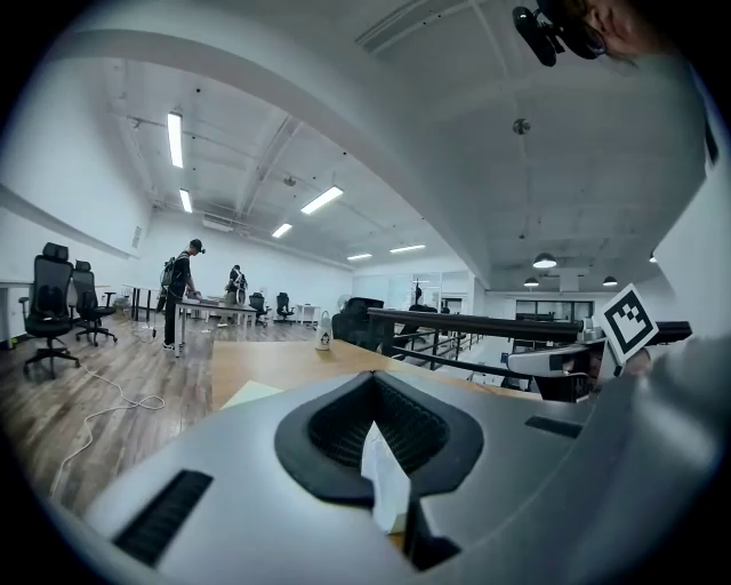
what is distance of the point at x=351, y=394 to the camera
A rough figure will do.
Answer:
Roughly 8 cm from the viewpoint.
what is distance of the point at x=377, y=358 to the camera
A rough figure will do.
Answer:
Roughly 87 cm from the viewpoint.
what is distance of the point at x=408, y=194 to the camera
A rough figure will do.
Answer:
Roughly 160 cm from the viewpoint.
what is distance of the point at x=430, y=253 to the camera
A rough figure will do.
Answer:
Roughly 530 cm from the viewpoint.
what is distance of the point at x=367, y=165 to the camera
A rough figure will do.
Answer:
Roughly 123 cm from the viewpoint.
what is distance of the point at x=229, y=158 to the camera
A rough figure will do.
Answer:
Roughly 218 cm from the viewpoint.
